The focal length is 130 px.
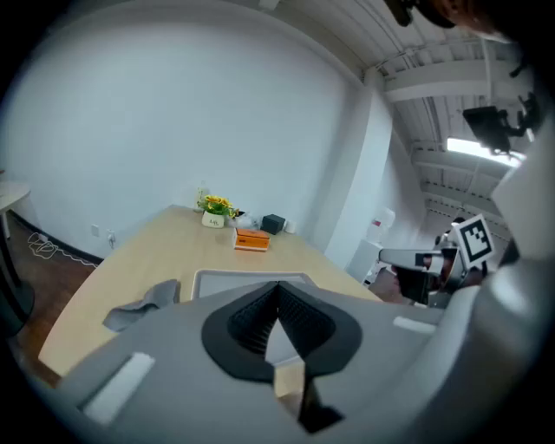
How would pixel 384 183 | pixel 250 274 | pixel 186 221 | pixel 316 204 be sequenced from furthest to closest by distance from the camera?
1. pixel 384 183
2. pixel 316 204
3. pixel 186 221
4. pixel 250 274

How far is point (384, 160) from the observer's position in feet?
3.965

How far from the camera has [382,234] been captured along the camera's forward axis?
1.410 meters

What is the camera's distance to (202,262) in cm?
38.8

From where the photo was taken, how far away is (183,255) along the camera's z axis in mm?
378

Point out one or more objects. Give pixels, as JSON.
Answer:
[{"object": "cloth", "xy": [143, 304]}, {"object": "tray", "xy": [252, 280]}]

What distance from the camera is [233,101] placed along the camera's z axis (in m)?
0.697

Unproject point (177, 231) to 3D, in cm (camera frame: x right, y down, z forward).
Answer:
(-44.0, 5.5, 48.9)

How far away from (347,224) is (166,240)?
1.428 metres

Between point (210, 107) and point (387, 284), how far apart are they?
14.231ft

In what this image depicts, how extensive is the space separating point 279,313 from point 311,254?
0.716 meters

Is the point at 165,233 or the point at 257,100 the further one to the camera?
the point at 257,100

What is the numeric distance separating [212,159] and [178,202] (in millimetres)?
400

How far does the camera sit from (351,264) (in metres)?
1.630

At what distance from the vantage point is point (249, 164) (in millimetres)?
921

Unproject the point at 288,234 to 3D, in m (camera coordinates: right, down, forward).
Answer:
(0.083, 0.119, 1.010)

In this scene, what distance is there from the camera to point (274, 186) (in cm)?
106.6

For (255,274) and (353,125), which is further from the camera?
(353,125)
